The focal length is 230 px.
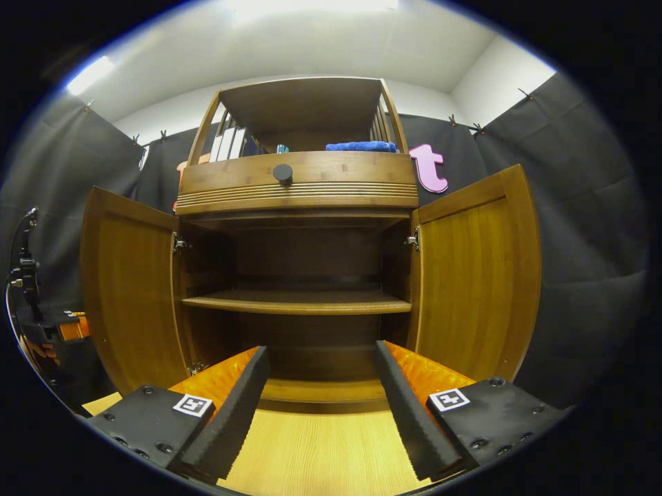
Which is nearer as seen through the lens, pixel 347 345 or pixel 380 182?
pixel 380 182

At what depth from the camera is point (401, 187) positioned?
43.9 cm

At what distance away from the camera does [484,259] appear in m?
0.24

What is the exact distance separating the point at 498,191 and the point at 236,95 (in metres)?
0.84

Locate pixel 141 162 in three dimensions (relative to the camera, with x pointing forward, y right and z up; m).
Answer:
(0.912, -1.197, 0.644)

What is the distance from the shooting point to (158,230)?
14.40 inches

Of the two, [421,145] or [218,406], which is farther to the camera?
[421,145]

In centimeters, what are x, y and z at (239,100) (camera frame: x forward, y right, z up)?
(58.8, -32.0, 61.9)

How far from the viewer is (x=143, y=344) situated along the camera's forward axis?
27.2 cm

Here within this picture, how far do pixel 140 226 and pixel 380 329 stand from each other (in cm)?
80.0

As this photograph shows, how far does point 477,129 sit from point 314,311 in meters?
1.39

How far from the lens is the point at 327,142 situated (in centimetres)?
84.1

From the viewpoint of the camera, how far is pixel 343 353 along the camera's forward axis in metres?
0.74

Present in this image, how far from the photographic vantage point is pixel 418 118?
92.5 cm

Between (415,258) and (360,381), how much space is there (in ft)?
1.54

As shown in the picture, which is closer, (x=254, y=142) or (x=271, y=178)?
(x=271, y=178)

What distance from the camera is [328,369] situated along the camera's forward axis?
65.9 cm
